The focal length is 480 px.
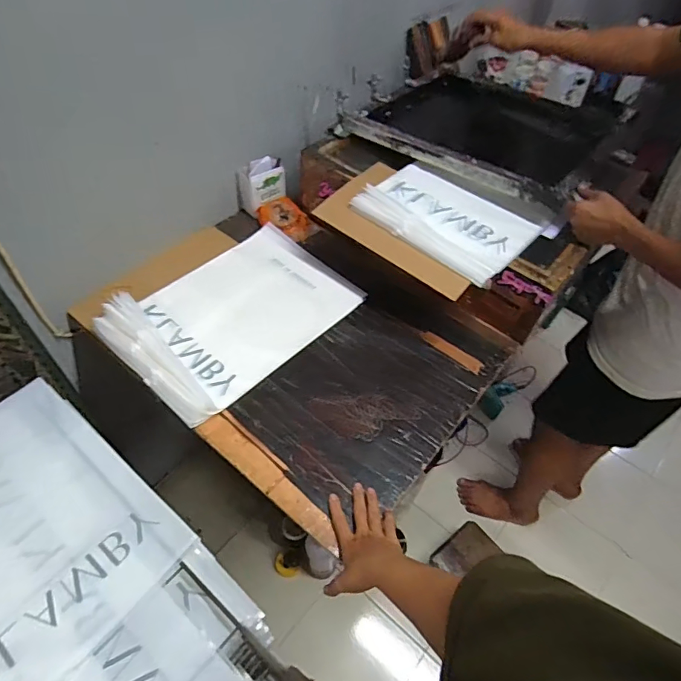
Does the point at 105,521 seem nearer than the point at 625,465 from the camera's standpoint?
Yes

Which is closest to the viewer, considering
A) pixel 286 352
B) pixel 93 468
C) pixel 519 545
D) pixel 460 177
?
pixel 93 468

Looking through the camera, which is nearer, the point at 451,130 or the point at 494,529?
the point at 451,130

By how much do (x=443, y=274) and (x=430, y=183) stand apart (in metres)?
0.24

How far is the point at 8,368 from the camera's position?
2.454 ft

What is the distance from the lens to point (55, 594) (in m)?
0.59

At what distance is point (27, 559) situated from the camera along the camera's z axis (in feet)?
2.00

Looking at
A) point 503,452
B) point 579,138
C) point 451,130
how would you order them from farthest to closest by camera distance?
point 503,452 → point 451,130 → point 579,138

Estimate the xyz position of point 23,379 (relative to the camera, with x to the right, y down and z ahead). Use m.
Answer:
(-0.511, 0.063, 0.773)

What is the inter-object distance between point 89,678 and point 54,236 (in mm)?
726

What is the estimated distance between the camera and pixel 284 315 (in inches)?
37.57

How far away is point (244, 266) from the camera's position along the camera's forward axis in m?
1.04

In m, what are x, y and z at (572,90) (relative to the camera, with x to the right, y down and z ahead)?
(0.650, -0.701, 1.341)

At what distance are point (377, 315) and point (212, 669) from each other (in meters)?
0.63

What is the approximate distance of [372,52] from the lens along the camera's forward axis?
1264mm

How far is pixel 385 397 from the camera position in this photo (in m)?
0.84

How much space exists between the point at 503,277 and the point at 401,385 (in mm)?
274

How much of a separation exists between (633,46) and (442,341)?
0.94 meters

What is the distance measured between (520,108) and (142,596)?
1.28 meters

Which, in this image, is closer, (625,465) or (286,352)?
(286,352)

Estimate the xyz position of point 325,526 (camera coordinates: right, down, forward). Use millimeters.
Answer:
(-22, 272, 702)

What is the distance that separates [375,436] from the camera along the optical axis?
2.616ft

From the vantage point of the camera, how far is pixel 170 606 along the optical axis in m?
0.59
